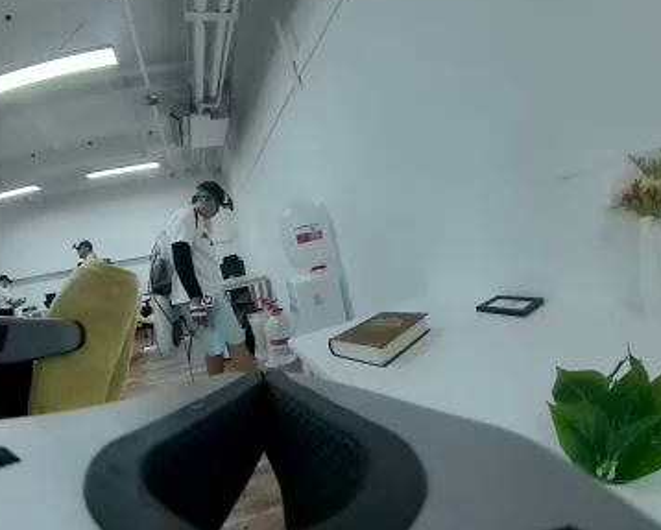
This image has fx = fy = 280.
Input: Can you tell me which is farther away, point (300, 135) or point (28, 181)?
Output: Point (28, 181).
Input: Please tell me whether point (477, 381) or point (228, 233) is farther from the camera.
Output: Point (228, 233).
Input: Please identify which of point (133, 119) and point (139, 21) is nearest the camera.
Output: Point (139, 21).
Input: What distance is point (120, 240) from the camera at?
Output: 419 cm.
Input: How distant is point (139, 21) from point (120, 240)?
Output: 378 cm.
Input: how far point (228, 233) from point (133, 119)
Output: 271 cm.
